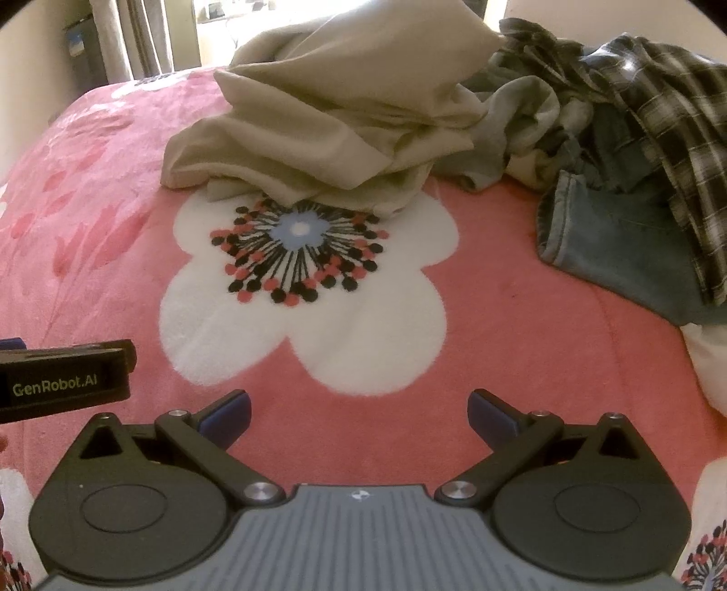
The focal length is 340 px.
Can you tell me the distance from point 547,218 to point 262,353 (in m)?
0.28

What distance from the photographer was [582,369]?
0.21 m

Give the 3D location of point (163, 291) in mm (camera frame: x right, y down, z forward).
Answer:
(-145, -17, 208)

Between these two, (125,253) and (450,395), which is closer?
(450,395)

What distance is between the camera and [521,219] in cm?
29.6

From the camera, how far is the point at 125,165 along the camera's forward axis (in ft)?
0.96

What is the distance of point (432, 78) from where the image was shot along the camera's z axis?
225 millimetres

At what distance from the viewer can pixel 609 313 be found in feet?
0.79

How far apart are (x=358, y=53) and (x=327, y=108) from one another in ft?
0.19

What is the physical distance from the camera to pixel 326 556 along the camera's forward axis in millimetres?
41

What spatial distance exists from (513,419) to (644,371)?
22.3cm

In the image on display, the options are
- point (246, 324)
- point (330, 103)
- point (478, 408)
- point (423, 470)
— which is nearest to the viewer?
point (478, 408)

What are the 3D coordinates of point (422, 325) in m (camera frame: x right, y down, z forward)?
(0.035, 0.007, 0.212)

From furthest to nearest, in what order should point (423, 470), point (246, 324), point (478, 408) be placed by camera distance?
point (246, 324) > point (423, 470) > point (478, 408)

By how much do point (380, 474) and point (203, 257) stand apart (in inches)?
7.54

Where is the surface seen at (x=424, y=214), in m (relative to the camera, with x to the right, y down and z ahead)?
(0.048, -0.085, 0.276)

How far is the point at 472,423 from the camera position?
12.2cm

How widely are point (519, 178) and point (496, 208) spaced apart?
6.3cm

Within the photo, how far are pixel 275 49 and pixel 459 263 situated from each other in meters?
0.34

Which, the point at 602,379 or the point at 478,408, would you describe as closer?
the point at 478,408

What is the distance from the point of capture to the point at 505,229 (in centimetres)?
28.2

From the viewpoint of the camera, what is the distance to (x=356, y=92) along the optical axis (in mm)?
237

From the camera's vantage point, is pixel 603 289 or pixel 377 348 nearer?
pixel 377 348
